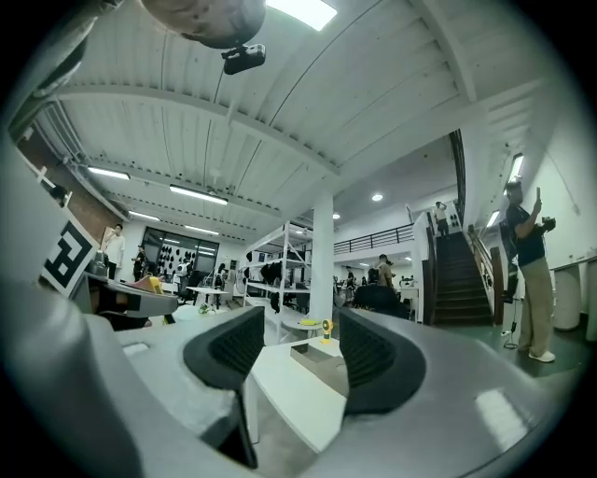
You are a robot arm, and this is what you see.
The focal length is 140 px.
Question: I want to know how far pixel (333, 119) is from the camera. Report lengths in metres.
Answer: roughly 1.334 m

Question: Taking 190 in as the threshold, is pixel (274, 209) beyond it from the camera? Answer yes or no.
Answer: no

